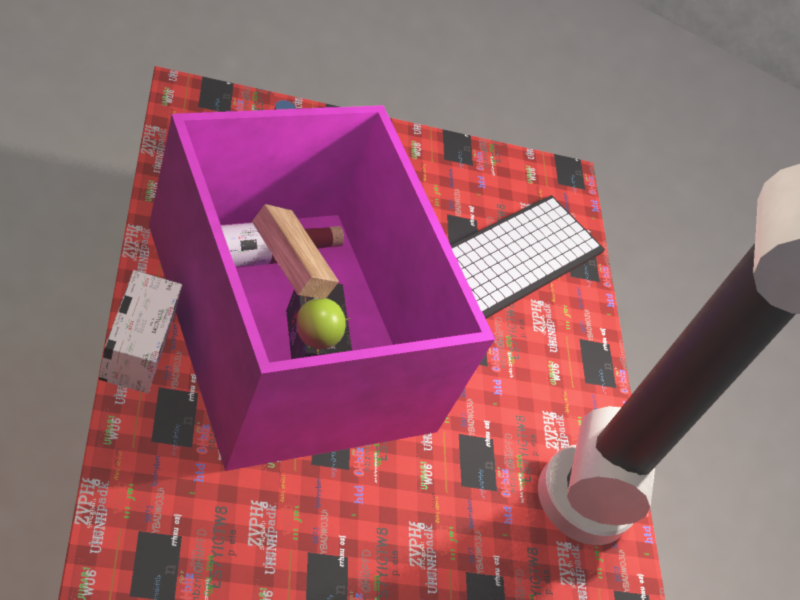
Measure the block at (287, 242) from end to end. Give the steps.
Real size: about 14.6 cm
Edges: (263, 206), (324, 298)
Size in the image = sqrt((324 - 263)^2 + (298 - 206)^2) = 110 px
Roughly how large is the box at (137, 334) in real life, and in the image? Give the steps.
Real size: about 14.5 cm
Edges: (121, 385), (157, 277)
Size in the image = sqrt((157 - 121)^2 + (385 - 277)^2) = 114 px
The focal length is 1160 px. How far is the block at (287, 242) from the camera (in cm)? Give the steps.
Depth = focal length * real size / size in the image = 1160 * 14.6 / 110 = 154.0 cm
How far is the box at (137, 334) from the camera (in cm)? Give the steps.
Depth = focal length * real size / size in the image = 1160 * 14.5 / 114 = 147.5 cm
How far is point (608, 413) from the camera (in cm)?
150.3
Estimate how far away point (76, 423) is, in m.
2.35
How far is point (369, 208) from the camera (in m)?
1.66
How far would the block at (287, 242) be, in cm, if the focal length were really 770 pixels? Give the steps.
Depth = focal length * real size / size in the image = 770 * 14.6 / 110 = 102.2 cm
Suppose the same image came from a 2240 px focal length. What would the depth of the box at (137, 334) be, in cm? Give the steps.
Depth = focal length * real size / size in the image = 2240 * 14.5 / 114 = 284.9 cm
